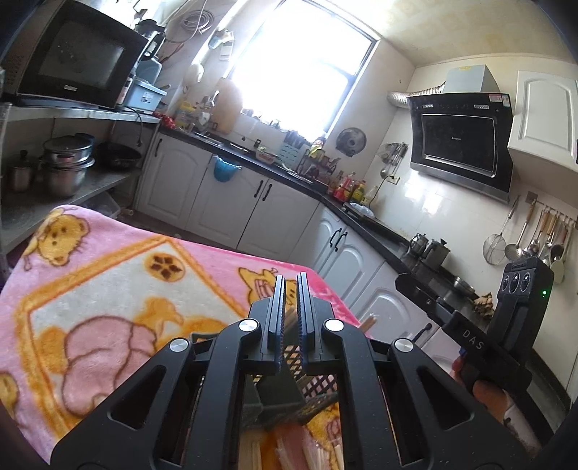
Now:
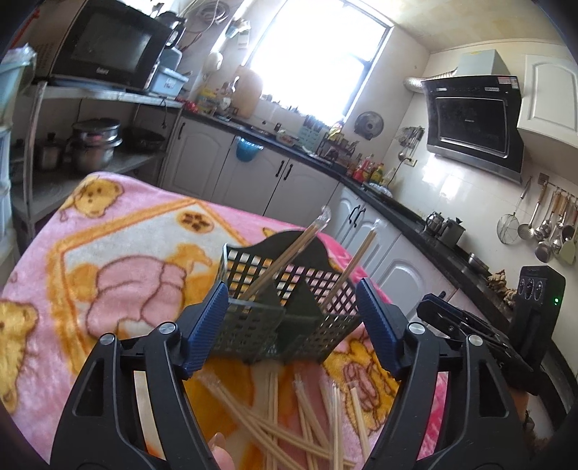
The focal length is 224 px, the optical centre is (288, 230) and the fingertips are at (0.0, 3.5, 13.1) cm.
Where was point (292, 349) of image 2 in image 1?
[273, 421]
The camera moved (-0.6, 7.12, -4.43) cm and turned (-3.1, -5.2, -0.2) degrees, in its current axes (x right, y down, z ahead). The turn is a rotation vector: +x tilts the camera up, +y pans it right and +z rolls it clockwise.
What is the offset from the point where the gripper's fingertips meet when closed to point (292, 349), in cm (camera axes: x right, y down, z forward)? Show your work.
Same point in image 1: (273, 421)
Lens distortion: too large to triangulate
Estimated depth ≈ 25.3 cm
Right of the camera ≈ 0.6 cm
Down from the camera ≈ 15.0 cm
Offset = (right, down, depth) − fingertips = (0.6, 15.0, 25.3) − (0.0, 3.5, 13.1) = (0.6, 11.5, 12.2) cm
Between the fingers? no
